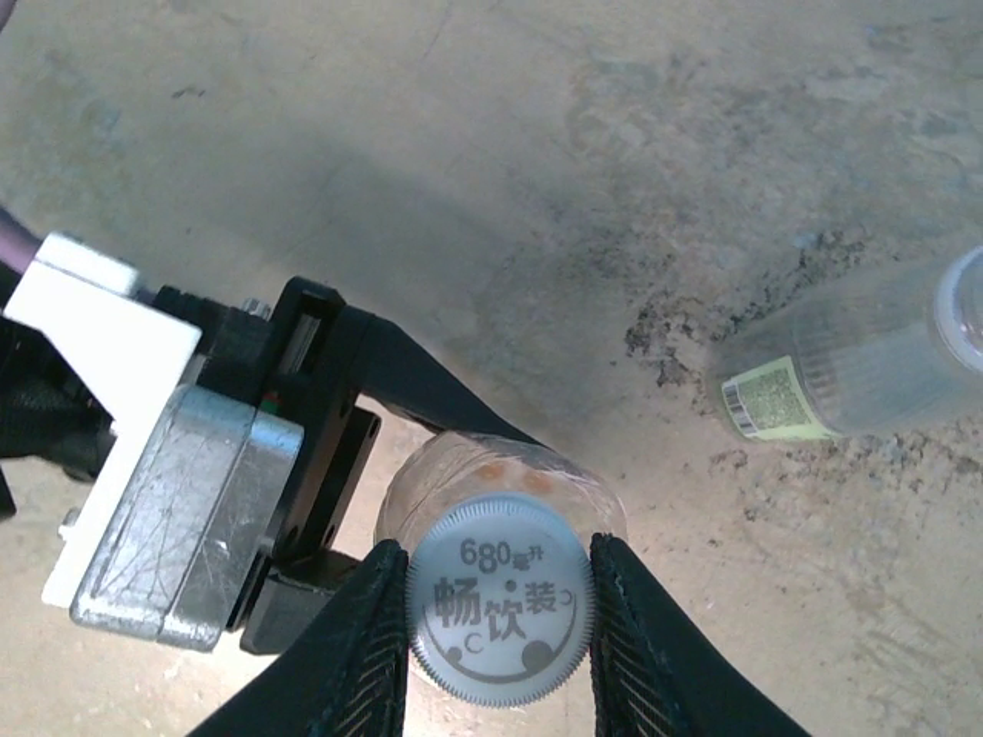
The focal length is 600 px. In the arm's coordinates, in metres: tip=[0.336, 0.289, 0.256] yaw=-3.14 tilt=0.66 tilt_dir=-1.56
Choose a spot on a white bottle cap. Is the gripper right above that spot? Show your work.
White bottle cap: pixel (501, 619)
Going straight down, the gripper lands at: (501, 570)
Error right in the image ~ 0.000 m
Error up in the image ~ -0.006 m
Image right, in the arm's axes = (cos(yaw), sin(yaw)) = (cos(-3.14), sin(-3.14)) = (-1.000, -0.002)
Image up, in the arm's axes = (-sin(yaw), cos(yaw)) = (0.002, -1.000)
Move = error right * image right + error up * image up = 0.000 * (-1.000, -0.002) + (-0.006) * (0.002, -1.000) = (0.000, 0.006) m
New position = tip + move = (0.336, 0.289) + (0.000, 0.006) = (0.336, 0.295) m
Length of the move = sqrt(0.000**2 + 0.006**2) = 0.006 m
Lined up (within 0.02 m)? 0.006 < 0.02, so yes
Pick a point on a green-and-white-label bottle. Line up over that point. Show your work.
Green-and-white-label bottle: pixel (860, 370)
Going straight down, the gripper lands at: (501, 570)
Error right in the image ~ 0.120 m
Error up in the image ~ 0.049 m
Image right, in the arm's axes = (cos(yaw), sin(yaw)) = (cos(-3.14), sin(-3.14)) = (-1.000, -0.002)
Image up, in the arm's axes = (-sin(yaw), cos(yaw)) = (0.002, -1.000)
Move = error right * image right + error up * image up = 0.120 * (-1.000, -0.002) + 0.049 * (0.002, -1.000) = (-0.120, -0.049) m
New position = tip + move = (0.336, 0.289) + (-0.120, -0.049) = (0.216, 0.240) m
Length of the move = sqrt((-0.120)**2 + (-0.049)**2) = 0.130 m
Already lined up (within 0.02 m)? 0.130 >= 0.02, so no
